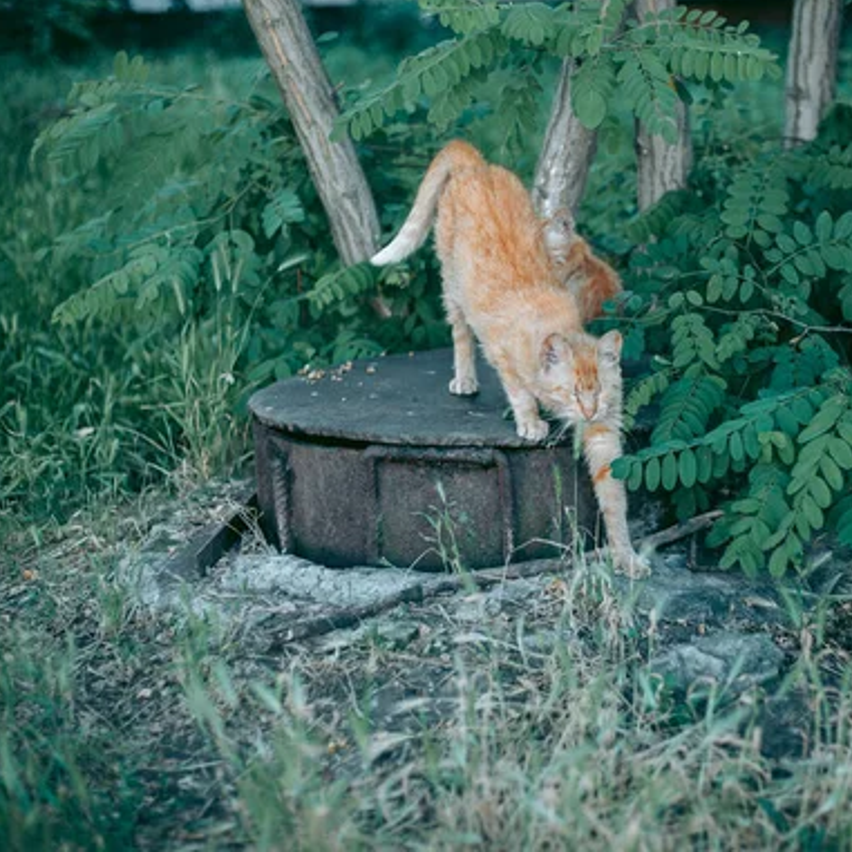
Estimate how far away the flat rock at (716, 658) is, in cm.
368.0
